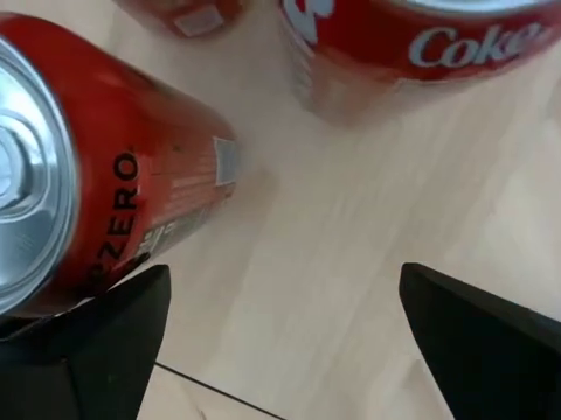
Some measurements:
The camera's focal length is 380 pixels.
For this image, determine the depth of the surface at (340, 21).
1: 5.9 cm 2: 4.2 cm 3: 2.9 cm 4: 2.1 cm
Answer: 1
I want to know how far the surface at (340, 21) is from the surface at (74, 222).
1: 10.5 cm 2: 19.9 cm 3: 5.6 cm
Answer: 3
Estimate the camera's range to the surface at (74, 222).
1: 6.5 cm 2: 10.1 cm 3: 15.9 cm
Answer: 1
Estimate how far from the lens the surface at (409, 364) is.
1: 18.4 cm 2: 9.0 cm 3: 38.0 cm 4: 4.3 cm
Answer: 1
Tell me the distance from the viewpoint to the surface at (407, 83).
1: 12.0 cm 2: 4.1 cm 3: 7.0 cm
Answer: 3
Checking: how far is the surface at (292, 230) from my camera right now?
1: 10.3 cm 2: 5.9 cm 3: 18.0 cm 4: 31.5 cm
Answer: 3
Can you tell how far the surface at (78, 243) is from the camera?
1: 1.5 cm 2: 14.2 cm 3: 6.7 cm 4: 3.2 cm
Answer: 3
